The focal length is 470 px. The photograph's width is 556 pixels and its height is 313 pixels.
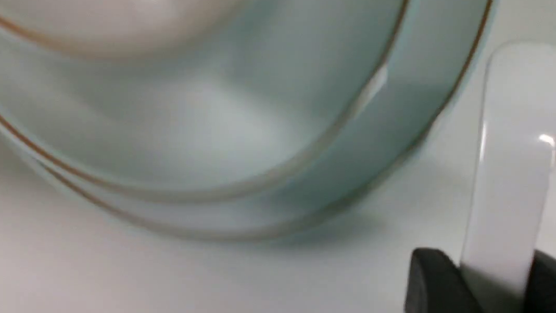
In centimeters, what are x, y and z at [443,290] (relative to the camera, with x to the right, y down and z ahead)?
(3.1, 2.5, 8.5)

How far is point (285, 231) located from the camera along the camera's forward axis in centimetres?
16.8

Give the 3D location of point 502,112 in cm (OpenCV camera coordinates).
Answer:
(4.2, -0.8, 8.6)

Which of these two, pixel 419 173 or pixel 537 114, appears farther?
pixel 419 173

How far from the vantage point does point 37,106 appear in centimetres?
16.4

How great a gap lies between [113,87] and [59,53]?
0.019 metres

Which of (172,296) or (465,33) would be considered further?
(172,296)

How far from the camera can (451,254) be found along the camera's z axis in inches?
6.54

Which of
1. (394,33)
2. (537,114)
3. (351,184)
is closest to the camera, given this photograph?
(537,114)

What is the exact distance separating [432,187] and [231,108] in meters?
0.075

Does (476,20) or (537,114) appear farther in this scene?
(476,20)

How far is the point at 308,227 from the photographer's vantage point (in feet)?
0.550

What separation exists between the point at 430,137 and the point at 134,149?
101 millimetres

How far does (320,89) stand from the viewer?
0.153 metres

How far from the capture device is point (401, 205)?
0.165 m

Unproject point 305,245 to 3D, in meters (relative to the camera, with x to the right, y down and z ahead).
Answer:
(0.010, 0.032, 0.169)

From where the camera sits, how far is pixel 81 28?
0.155m

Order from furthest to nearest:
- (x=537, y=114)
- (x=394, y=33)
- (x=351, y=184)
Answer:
(x=351, y=184), (x=394, y=33), (x=537, y=114)

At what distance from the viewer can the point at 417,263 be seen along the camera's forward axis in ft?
0.324

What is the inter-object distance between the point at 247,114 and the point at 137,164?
1.63 inches

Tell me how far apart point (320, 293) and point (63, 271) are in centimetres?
9.3

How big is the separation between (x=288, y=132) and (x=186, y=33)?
0.046 meters

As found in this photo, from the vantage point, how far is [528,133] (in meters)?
0.086
